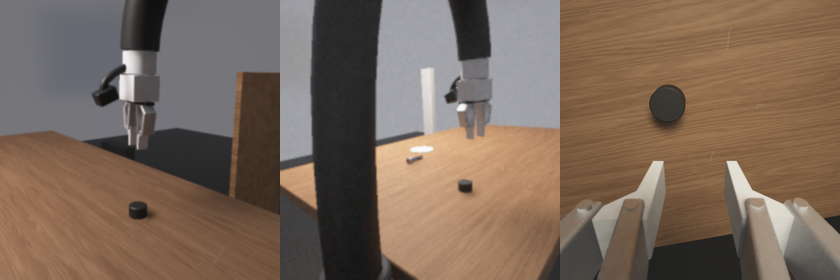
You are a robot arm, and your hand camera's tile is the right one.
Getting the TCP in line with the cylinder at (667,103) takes 1.1 inches to the left and 0.5 inches up.
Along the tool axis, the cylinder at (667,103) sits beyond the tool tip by 4.1 inches.
